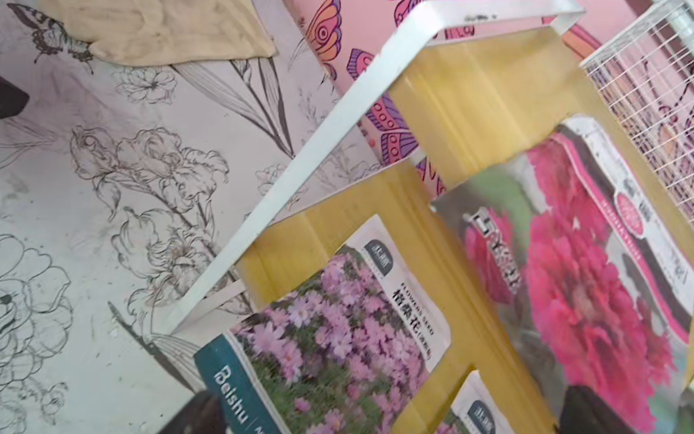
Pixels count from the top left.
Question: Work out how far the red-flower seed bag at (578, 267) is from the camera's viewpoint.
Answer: 6.7 in.

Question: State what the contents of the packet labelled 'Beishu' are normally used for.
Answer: Growing flowers

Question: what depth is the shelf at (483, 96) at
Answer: 7.5 in.

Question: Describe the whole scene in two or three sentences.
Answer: A yellowish wooden shelf with a pale metal rail holds several seed packets showing pink and red-pink flowers. Beside it is a white surface patterned with line-drawn flowers, with a cream cloth-like item lying on it. Part of a white wire grid and a pink butterfly-patterned surface are visible towards the top.

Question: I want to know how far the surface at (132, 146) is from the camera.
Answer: 17.9 in.

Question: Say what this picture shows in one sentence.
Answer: Flower seed packets with pink blooms printed on them lie on a yellowish wooden shelf with a white metal frame.

